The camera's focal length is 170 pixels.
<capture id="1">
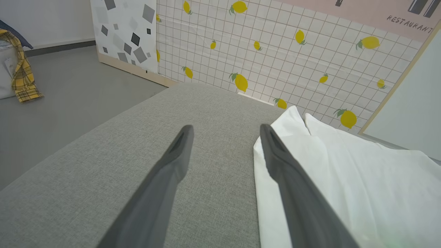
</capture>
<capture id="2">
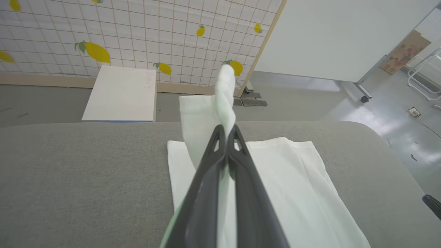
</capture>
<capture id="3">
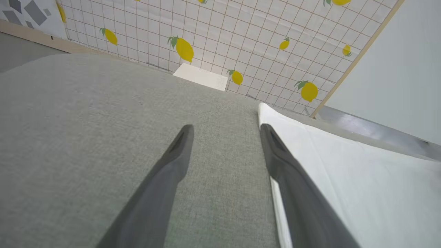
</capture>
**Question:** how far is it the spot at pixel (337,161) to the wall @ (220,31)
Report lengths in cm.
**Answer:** roughly 59.3 cm

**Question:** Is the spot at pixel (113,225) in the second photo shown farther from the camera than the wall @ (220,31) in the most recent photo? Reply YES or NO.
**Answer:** NO

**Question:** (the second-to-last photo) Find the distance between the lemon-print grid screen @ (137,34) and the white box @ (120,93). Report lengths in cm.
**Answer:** roughly 22.4 cm

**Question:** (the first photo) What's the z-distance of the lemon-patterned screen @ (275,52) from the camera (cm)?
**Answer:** roughly 80.4 cm

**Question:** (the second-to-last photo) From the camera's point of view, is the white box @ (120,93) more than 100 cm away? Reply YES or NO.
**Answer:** NO

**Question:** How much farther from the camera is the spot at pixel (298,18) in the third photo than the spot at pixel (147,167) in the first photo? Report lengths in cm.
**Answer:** 35.7 cm

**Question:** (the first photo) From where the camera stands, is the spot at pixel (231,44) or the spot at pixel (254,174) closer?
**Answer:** the spot at pixel (254,174)

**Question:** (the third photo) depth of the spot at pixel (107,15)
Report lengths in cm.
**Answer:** roughly 66.1 cm

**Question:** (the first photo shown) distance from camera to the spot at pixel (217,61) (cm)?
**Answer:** roughly 92.6 cm

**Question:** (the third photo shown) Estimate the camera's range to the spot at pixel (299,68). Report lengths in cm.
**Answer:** roughly 68.0 cm

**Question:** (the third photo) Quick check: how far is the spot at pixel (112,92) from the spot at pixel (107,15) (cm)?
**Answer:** roughly 67.5 cm

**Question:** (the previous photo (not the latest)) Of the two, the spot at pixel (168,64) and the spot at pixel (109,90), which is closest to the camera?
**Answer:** the spot at pixel (109,90)

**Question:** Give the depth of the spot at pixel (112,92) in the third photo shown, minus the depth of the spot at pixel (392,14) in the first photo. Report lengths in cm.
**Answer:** -39.0 cm

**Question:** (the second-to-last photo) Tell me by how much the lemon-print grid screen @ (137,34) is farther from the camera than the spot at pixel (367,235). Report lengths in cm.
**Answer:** roughly 28.9 cm

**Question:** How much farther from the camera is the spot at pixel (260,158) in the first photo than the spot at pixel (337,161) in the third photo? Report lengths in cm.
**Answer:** 4.4 cm

